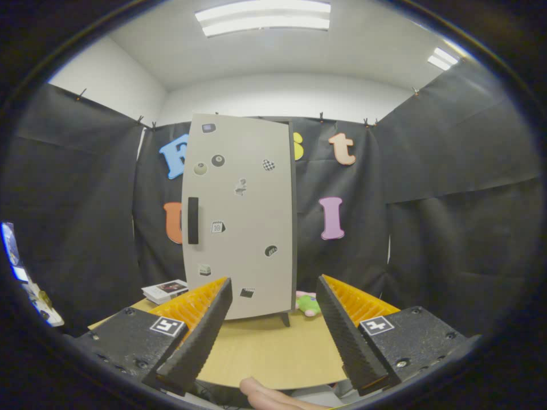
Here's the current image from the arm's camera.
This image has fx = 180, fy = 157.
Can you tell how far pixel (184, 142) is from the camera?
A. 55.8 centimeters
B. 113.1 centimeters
B.

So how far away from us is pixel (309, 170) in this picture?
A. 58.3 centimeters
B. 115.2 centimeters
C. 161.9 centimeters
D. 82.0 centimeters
B.

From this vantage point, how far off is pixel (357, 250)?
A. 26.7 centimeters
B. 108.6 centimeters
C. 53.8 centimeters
B.

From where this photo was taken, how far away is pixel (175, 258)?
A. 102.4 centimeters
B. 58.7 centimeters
A.

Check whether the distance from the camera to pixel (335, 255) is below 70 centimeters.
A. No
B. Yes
A.

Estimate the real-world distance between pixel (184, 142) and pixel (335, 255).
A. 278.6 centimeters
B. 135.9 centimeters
B.

